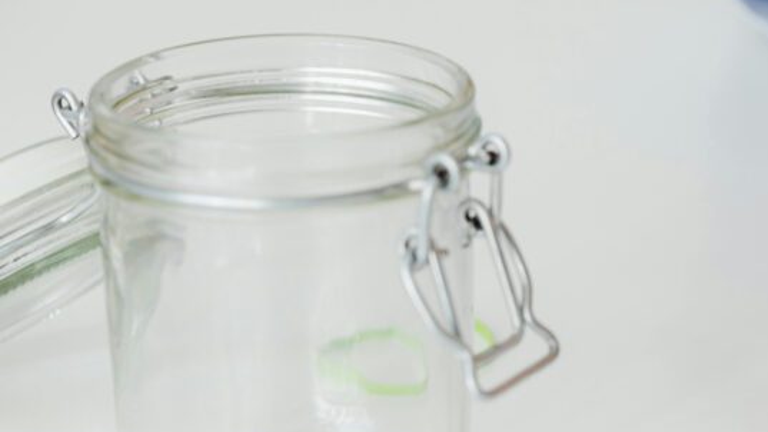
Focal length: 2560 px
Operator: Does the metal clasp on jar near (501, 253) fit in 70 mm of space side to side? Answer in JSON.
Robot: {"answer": true}
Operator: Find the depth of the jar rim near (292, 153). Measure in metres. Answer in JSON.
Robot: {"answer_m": 0.628}
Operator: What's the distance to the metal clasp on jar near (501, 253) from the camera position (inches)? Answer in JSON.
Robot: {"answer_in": 26.3}
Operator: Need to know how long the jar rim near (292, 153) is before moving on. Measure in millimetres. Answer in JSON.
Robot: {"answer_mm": 96}
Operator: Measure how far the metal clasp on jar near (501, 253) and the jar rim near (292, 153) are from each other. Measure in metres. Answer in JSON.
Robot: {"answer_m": 0.068}
